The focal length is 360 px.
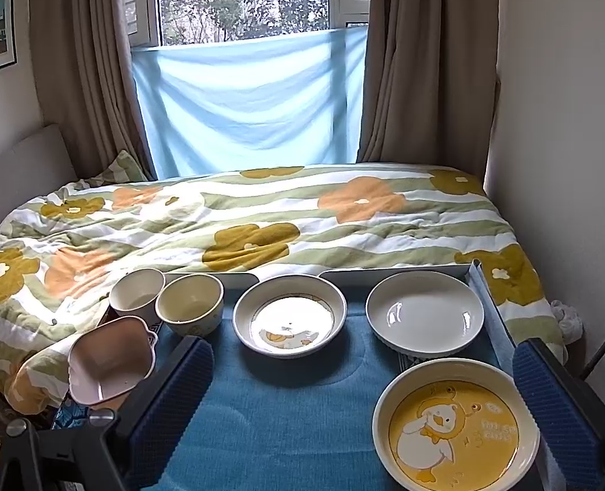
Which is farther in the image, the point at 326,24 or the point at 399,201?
the point at 326,24

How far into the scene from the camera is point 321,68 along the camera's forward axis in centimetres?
138.4

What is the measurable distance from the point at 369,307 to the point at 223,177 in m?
0.984

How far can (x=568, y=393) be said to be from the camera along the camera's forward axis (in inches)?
2.68

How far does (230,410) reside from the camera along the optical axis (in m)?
0.406

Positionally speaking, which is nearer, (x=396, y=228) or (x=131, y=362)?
(x=131, y=362)

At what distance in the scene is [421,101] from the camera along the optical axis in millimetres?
1250

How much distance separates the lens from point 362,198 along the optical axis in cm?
113.1

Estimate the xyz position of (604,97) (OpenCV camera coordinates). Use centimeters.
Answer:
(66.2, -34.1, 53.5)

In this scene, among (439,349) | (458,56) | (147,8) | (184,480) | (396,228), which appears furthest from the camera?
(147,8)

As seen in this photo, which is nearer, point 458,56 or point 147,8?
point 458,56

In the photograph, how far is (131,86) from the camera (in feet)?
4.559

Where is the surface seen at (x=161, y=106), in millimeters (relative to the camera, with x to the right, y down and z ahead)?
(-683, -636, 1503)

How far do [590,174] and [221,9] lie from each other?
1508mm

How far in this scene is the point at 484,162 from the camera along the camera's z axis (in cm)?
127.5

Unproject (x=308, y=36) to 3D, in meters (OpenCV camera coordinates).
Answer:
(-0.005, -0.870, 1.316)

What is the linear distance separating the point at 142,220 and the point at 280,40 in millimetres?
908

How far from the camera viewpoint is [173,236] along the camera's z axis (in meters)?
1.065

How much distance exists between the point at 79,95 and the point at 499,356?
1826 millimetres

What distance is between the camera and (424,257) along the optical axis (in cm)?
87.1

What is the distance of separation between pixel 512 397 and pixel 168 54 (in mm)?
1694

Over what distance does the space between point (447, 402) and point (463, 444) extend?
58mm

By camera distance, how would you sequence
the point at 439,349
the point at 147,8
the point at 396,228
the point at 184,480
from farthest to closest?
the point at 147,8
the point at 396,228
the point at 439,349
the point at 184,480
